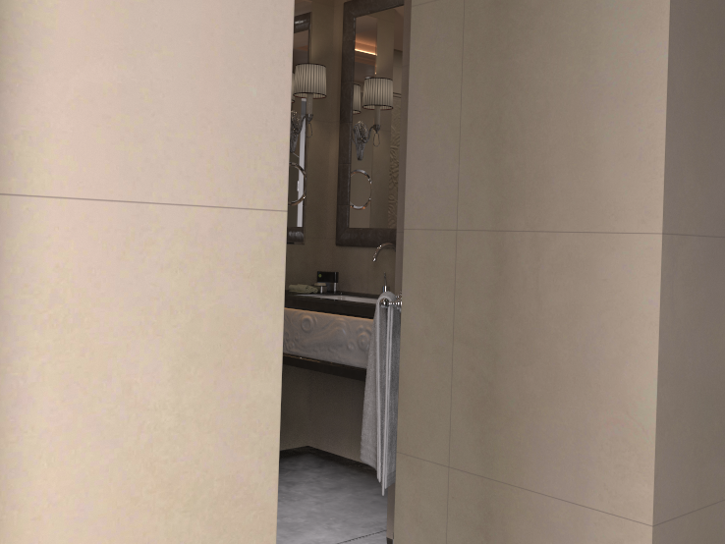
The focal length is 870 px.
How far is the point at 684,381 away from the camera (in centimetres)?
196

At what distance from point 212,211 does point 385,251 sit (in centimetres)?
334

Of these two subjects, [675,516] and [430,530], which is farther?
[430,530]

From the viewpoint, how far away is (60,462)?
101 centimetres

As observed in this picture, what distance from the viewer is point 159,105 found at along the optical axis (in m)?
1.07

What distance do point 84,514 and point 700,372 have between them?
1.47 m

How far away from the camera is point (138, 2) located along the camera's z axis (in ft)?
3.42

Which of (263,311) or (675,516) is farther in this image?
(675,516)

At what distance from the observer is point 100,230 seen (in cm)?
103

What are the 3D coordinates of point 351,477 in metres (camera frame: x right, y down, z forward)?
(-0.05, 0.98, 4.18)

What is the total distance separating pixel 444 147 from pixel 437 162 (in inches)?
1.8

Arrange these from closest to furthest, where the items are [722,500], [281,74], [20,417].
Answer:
1. [20,417]
2. [281,74]
3. [722,500]

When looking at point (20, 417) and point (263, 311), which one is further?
point (263, 311)

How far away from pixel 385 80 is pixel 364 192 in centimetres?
59

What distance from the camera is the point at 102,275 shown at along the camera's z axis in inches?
40.7

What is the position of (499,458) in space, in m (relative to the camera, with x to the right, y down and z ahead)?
(0.35, 0.47, 2.21)

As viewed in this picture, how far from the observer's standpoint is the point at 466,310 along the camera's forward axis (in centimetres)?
230

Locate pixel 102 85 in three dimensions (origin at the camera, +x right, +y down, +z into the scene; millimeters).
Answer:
(-305, -219, 1020)

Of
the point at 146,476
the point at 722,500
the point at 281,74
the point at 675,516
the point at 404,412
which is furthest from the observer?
the point at 404,412

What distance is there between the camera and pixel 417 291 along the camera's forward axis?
243 cm

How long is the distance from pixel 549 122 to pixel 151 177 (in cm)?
127

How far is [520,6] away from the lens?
2.16 metres

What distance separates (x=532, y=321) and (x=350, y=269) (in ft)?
8.44
